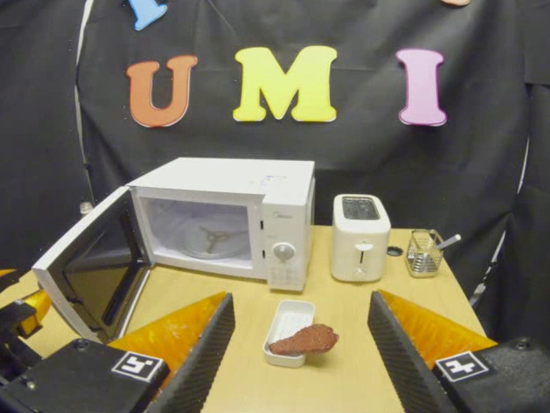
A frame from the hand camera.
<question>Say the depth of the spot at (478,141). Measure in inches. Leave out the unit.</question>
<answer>30.0</answer>
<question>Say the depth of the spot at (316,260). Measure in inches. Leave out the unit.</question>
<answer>28.7</answer>
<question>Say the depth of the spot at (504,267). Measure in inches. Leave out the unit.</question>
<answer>32.9</answer>
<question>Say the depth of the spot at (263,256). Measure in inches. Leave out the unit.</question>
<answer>23.7</answer>
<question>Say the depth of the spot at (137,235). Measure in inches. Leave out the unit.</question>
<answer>23.7</answer>
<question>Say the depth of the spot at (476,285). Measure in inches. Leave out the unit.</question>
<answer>38.3</answer>
